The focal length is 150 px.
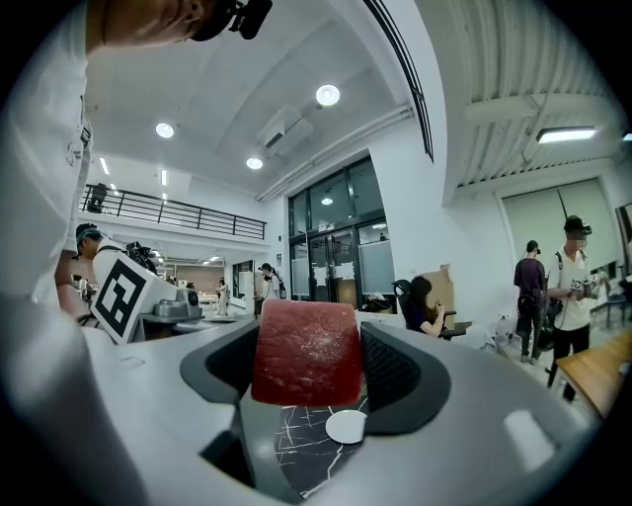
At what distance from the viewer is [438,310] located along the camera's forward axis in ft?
3.394

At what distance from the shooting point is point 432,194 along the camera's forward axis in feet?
8.177

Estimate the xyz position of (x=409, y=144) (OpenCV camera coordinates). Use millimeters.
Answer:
(2304, -2501, 2784)

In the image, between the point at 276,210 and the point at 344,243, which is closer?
the point at 344,243

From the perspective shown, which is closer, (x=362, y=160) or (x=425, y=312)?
(x=425, y=312)

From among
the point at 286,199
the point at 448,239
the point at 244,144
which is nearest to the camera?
the point at 448,239

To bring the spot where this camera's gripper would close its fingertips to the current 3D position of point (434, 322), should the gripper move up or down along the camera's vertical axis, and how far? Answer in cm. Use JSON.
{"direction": "down", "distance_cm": 56.8}

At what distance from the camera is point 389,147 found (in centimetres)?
313.5

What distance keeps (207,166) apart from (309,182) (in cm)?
384.2

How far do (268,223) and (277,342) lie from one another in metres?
6.495

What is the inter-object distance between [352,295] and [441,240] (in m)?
2.500

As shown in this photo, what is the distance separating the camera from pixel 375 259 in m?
3.535

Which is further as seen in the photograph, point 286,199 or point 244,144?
point 286,199

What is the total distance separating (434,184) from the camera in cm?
246.0

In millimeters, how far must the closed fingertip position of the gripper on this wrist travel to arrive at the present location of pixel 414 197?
3613

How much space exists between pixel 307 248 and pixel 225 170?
4.407 metres

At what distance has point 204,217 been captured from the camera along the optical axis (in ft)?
14.550

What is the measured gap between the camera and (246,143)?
14.302 ft

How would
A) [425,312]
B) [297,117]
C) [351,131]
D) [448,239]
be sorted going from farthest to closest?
[351,131]
[297,117]
[448,239]
[425,312]

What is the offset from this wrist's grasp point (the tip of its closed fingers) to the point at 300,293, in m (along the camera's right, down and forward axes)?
(-0.444, 1.497, 4.946)

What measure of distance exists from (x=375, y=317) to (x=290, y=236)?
13.465 feet

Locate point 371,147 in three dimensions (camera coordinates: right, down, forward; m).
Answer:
(1.600, -2.774, 3.480)

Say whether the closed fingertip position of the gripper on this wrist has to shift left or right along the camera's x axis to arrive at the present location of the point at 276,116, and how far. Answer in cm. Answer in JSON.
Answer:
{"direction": "left", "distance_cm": 99.0}

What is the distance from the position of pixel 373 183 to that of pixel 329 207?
1.565 m

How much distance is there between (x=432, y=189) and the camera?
249.0 centimetres

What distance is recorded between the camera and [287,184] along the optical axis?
528.9cm

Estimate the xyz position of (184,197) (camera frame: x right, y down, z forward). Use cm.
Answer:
(-449.2, -178.7, 404.7)
